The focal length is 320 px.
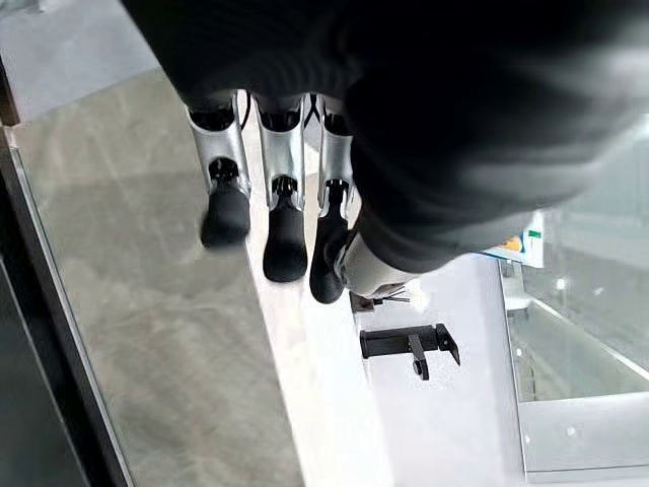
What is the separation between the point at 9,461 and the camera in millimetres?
350

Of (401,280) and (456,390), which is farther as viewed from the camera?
(456,390)

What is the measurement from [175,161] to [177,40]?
0.656ft

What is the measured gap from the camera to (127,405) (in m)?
0.299

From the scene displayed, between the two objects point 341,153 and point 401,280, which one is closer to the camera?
point 401,280

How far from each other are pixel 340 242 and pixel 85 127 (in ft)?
0.844

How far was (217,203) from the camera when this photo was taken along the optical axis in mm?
119

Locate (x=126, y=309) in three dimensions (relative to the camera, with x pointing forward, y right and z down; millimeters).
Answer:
(278, -177, 42)

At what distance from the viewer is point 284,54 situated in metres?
0.060

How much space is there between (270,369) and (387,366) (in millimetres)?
561

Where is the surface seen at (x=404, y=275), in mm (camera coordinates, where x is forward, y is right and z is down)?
(93, 22, 4)

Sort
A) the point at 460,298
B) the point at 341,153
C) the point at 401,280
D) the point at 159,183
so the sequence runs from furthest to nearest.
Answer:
the point at 460,298, the point at 159,183, the point at 341,153, the point at 401,280

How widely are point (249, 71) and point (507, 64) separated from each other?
0.051m

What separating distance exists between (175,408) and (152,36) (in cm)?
30.4

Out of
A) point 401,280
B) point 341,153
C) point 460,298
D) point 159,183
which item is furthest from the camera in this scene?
point 460,298

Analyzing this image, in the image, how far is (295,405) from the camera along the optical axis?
279 millimetres

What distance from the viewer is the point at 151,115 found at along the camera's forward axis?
0.240 m

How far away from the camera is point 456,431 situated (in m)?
0.766

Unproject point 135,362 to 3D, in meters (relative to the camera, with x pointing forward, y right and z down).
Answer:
(0.287, -0.175, 0.091)

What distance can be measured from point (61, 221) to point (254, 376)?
8.34 inches

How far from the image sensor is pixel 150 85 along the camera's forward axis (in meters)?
0.237

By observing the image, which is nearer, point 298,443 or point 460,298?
point 298,443

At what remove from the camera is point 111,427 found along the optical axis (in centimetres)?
30.9
